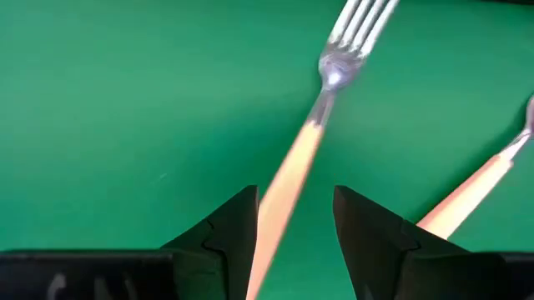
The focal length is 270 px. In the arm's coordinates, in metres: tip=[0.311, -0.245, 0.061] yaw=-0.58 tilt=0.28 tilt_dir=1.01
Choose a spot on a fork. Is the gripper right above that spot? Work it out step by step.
Fork: at (291, 167)
Going straight down, the gripper lands at: (285, 170)
Error right in the picture ≈ 0.005 m
Error up in the picture ≈ 0.002 m
Picture right, in the arm's axes = (cos(yaw), sin(yaw)) = (cos(-0.58), sin(-0.58)) = (0.836, -0.548)
Picture up, in the arm's axes = (-sin(yaw), cos(yaw)) = (0.548, 0.836)
Move = error right * picture right + error up * picture up = 0.005 * (0.836, -0.548) + 0.002 * (0.548, 0.836) = (0.005, -0.001) m
New position = tip + move = (0.311, -0.245) + (0.005, -0.001) = (0.316, -0.246) m
Length of the move = sqrt(0.005^2 + (-0.001)^2) = 0.005 m
Lined up (within 0.02 m)? 0.005 < 0.02, so yes
